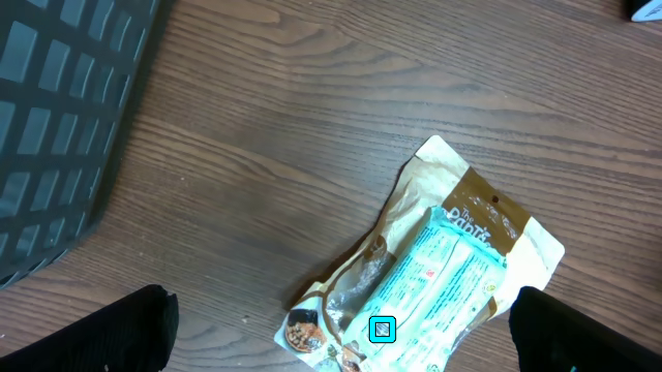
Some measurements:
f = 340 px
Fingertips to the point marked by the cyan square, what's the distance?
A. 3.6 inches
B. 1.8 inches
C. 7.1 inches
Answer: C
